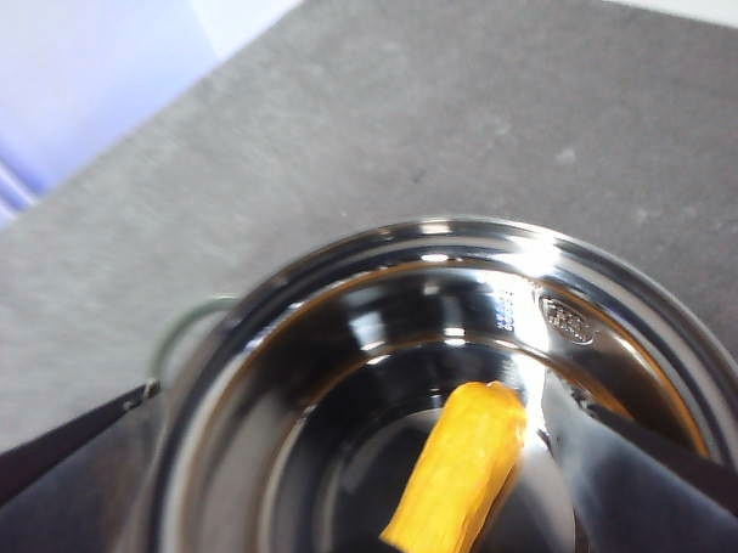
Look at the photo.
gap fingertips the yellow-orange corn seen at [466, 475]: 13 cm
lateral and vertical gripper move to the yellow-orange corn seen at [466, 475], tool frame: 5 cm to the right, 9 cm down
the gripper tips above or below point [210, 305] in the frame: below
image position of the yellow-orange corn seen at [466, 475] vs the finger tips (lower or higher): lower
